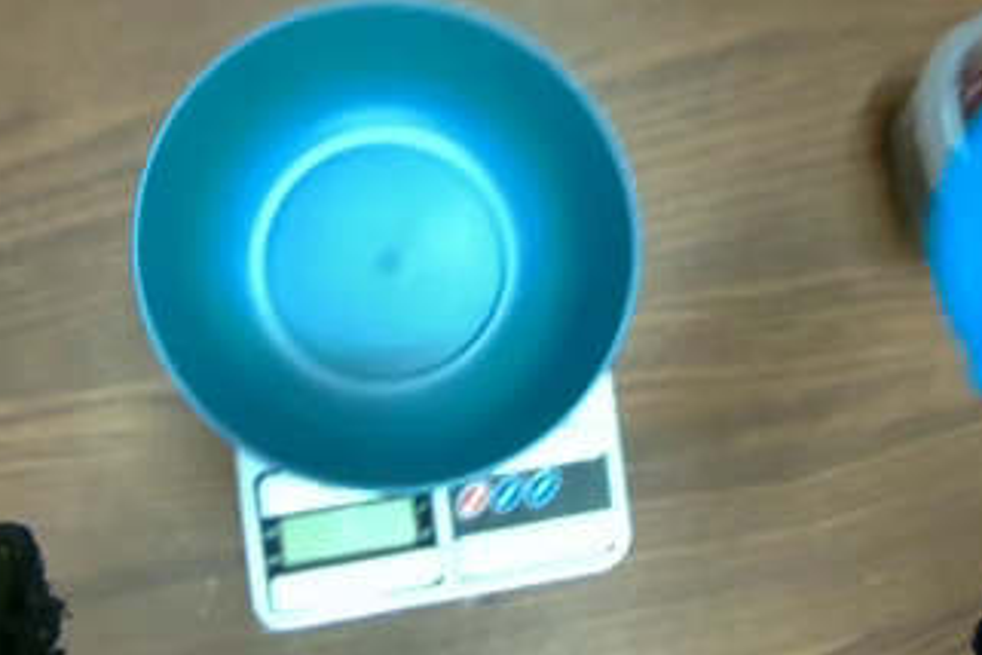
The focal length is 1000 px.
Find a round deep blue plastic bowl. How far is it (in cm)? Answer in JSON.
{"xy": [386, 224], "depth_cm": 39.7}
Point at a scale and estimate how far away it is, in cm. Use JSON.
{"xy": [359, 552], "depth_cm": 39.4}
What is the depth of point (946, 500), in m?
0.463
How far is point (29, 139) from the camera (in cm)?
41.2
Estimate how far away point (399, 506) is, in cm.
39.7
